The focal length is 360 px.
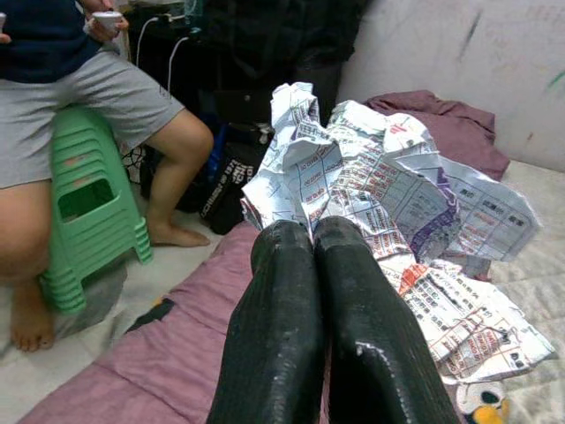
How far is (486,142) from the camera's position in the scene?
1049 mm

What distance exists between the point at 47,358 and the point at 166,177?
555 mm

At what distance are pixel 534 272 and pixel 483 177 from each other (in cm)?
73.6

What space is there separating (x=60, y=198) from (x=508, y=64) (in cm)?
132.1

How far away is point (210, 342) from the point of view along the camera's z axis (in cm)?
50.5

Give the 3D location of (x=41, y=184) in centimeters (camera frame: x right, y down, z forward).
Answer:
(-48.3, -5.1, 72.4)

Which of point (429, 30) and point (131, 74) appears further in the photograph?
point (429, 30)

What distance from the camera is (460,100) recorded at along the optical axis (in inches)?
46.30

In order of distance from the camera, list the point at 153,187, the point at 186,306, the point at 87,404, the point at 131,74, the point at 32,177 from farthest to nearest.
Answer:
the point at 153,187 → the point at 131,74 → the point at 32,177 → the point at 186,306 → the point at 87,404

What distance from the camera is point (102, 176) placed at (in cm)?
98.9

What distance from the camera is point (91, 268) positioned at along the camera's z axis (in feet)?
3.380

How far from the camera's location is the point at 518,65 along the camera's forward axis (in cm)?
106.3

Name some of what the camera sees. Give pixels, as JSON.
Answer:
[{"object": "green plastic stool", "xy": [88, 203]}]

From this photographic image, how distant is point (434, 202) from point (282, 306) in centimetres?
9.5

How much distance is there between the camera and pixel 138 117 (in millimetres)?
917

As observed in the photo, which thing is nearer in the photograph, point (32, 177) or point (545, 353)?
point (545, 353)

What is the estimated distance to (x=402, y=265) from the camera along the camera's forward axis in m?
0.124

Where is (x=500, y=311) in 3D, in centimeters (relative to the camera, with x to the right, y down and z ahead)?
(7.0, 3.2, 11.4)
